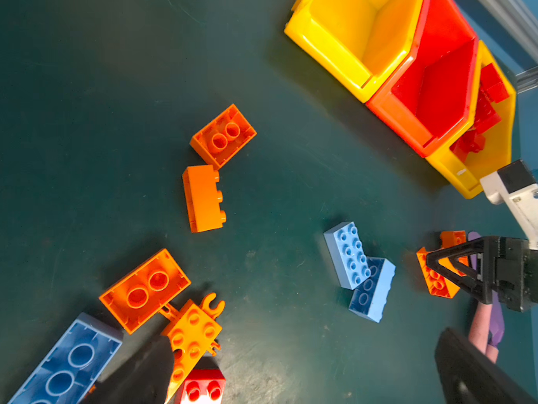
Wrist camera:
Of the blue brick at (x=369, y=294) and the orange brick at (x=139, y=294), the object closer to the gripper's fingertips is the orange brick.
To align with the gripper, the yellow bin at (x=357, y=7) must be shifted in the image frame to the left.
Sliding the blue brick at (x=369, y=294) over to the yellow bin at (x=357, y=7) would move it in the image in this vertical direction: up.
